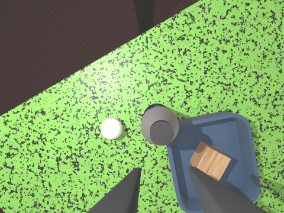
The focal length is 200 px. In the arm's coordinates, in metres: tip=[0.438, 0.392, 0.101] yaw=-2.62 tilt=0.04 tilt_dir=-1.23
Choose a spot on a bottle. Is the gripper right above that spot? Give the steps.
Bottle: at (159, 128)
Spot straight below the gripper: (159, 141)
Offset right in the image ≈ 0.000 m
Offset up in the image ≈ 0.022 m
Image right, in the arm's axes = (cos(yaw), sin(yaw)) = (cos(-2.62), sin(-2.62)) = (-0.867, -0.498)
Image up, in the arm's axes = (-sin(yaw), cos(yaw)) = (0.498, -0.867)
Move = offset right * image right + offset up * image up = 0.000 * (-0.867, -0.498) + 0.022 * (0.498, -0.867) = (0.011, -0.019) m
New position = tip + move = (0.438, 0.392) + (0.011, -0.019) = (0.449, 0.373) m
Length of the move = sqrt(0.011^2 + (-0.019)^2) = 0.022 m
Lined up (within 0.02 m)? 0.022 >= 0.02, so no
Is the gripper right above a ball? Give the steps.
Ball: at (111, 128)
Spot straight below the gripper: (159, 141)
Offset right in the image ≈ -0.084 m
Offset up in the image ≈ 0.000 m
Image right, in the arm's axes = (cos(yaw), sin(yaw)) = (cos(-2.62), sin(-2.62)) = (-0.867, -0.498)
Image up, in the arm's axes = (-sin(yaw), cos(yaw)) = (0.498, -0.867)
Move = offset right * image right + offset up * image up = -0.084 * (-0.867, -0.498) + 0.000 * (0.498, -0.867) = (0.073, 0.042) m
New position = tip + move = (0.438, 0.392) + (0.073, 0.042) = (0.511, 0.434) m
Length of the move = sqrt(0.073^2 + 0.042^2) = 0.084 m
Lined up (within 0.02 m)? 0.084 >= 0.02, so no
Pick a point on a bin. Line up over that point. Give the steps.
Bin: at (223, 139)
Spot straight below the gripper: (159, 141)
Offset right in the image ≈ 0.141 m
Offset up in the image ≈ -0.035 m
Image right, in the arm's axes = (cos(yaw), sin(yaw)) = (cos(-2.62), sin(-2.62)) = (-0.867, -0.498)
Image up, in the arm's axes = (-sin(yaw), cos(yaw)) = (0.498, -0.867)
Move = offset right * image right + offset up * image up = 0.141 * (-0.867, -0.498) + (-0.035) * (0.498, -0.867) = (-0.140, -0.040) m
New position = tip + move = (0.438, 0.392) + (-0.140, -0.040) = (0.298, 0.352) m
Length of the move = sqrt((-0.140)^2 + (-0.040)^2) = 0.146 m
Already lined up (within 0.02 m)? 0.146 >= 0.02, so no
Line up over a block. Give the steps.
Block: at (210, 160)
Spot straight below the gripper: (159, 141)
Offset right in the image ≈ 0.099 m
Offset up in the image ≈ -0.061 m
Image right, in the arm's axes = (cos(yaw), sin(yaw)) = (cos(-2.62), sin(-2.62)) = (-0.867, -0.498)
Image up, in the arm's axes = (-sin(yaw), cos(yaw)) = (0.498, -0.867)
Move = offset right * image right + offset up * image up = 0.099 * (-0.867, -0.498) + (-0.061) * (0.498, -0.867) = (-0.116, 0.004) m
New position = tip + move = (0.438, 0.392) + (-0.116, 0.004) = (0.322, 0.396) m
Length of the move = sqrt((-0.116)^2 + 0.004^2) = 0.116 m
Already lined up (within 0.02 m)? 0.116 >= 0.02, so no
